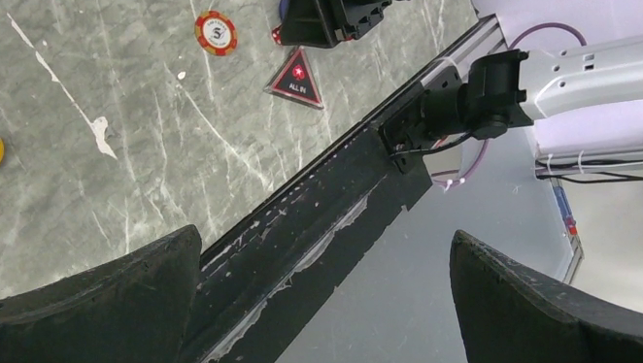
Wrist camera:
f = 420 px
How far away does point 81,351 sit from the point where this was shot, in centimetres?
Depth: 8.2 cm.
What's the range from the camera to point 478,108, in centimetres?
About 46.5 cm from the camera.
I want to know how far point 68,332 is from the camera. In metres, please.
0.078 m, roughly.
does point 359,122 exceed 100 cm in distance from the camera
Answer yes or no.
No.
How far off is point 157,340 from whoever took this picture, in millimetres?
Approximately 115 mm.
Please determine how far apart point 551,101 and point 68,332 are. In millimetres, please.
About 455 mm apart.
